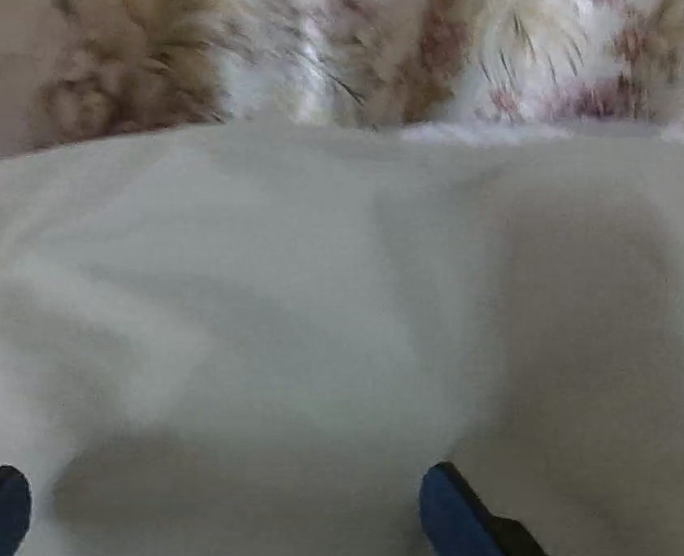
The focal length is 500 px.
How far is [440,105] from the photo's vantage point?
0.468 meters

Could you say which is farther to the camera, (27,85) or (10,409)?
(27,85)

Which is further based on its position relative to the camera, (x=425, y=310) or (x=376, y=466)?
(x=425, y=310)

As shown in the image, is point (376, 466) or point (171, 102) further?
point (171, 102)

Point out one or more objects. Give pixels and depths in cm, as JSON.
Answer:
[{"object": "large white garment", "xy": [302, 310], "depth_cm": 14.5}]

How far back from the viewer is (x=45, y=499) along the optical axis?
0.345 ft

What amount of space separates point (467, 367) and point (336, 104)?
0.824 feet

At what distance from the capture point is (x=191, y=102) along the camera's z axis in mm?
375

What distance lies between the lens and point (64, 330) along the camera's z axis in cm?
13.1

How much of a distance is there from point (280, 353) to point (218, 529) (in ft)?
0.167

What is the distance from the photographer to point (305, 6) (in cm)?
28.6

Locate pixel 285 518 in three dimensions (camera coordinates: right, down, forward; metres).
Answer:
(-0.012, 0.059, 0.114)

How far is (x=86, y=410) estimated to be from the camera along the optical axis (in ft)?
0.393

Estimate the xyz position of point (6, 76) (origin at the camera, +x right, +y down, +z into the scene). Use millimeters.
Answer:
(-169, -114, 206)

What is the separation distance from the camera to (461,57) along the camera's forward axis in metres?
0.427

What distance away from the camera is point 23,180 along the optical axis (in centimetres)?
16.1

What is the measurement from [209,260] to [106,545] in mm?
88

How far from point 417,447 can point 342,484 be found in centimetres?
2.3
